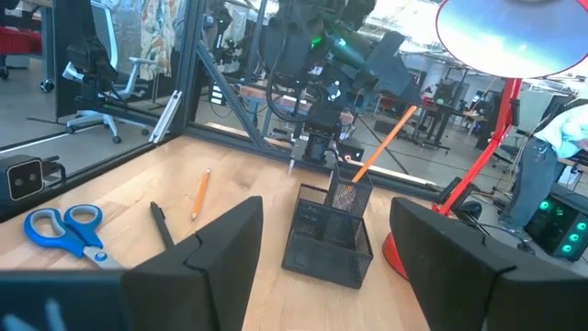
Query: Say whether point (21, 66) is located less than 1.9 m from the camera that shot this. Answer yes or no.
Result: No.
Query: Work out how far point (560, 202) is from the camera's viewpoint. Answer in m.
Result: 3.111 m.
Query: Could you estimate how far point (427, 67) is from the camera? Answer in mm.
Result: 4158 mm.
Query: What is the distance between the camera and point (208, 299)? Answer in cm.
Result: 6.3 cm.
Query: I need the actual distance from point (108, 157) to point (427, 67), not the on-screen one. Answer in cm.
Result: 444.7 cm.
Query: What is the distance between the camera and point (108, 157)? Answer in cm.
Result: 55.9 cm.
